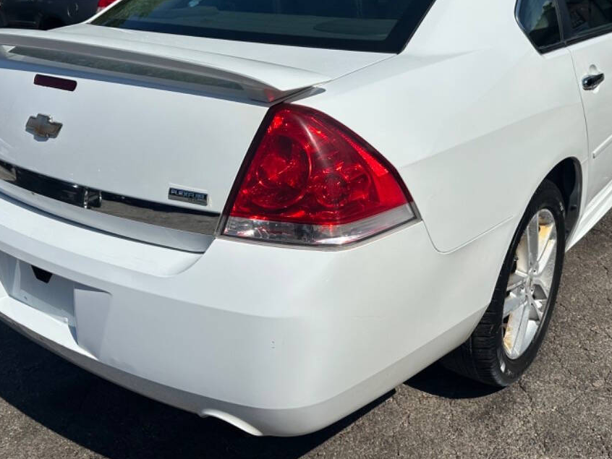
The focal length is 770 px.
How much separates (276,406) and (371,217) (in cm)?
52

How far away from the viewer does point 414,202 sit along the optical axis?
1.97m

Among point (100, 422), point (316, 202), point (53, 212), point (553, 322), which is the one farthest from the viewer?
point (553, 322)

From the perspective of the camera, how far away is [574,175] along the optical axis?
2.91 meters

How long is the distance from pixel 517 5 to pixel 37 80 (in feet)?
5.21

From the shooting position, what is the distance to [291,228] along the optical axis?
186cm

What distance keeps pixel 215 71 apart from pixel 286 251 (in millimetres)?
491

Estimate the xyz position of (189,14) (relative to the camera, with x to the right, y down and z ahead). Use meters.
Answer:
(-0.44, -0.81, 2.85)

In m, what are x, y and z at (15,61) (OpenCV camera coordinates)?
(-0.92, -0.53, 2.43)

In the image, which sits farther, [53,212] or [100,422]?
[100,422]

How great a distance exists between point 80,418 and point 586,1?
2.55 metres

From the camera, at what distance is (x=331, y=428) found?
263 cm

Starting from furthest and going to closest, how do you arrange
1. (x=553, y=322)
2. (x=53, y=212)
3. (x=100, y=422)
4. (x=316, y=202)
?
(x=553, y=322)
(x=100, y=422)
(x=53, y=212)
(x=316, y=202)

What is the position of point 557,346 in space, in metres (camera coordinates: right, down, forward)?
(1.00, 0.47, 3.04)

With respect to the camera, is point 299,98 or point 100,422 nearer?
point 299,98

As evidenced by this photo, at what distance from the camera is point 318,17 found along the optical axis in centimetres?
260

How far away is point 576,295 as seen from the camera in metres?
3.43

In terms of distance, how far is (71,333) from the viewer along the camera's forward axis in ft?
7.27

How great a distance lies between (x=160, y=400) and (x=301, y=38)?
3.85ft

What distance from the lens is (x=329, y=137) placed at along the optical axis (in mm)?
1861

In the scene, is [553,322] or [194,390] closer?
[194,390]

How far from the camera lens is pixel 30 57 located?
2420mm

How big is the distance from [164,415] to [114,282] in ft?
2.93
